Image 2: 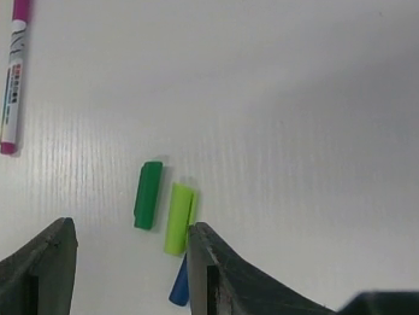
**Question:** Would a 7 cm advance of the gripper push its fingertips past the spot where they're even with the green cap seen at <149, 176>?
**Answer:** No

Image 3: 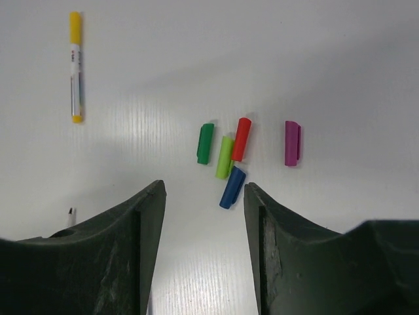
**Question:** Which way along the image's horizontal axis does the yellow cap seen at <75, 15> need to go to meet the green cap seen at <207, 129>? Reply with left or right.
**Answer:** right

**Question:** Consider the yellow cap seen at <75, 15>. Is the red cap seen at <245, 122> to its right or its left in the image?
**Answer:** right

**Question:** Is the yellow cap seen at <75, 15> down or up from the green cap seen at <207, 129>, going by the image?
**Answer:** up

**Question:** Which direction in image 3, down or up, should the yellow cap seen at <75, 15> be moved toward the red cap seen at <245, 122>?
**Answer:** down

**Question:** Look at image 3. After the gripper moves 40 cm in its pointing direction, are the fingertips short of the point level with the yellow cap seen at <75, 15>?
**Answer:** No

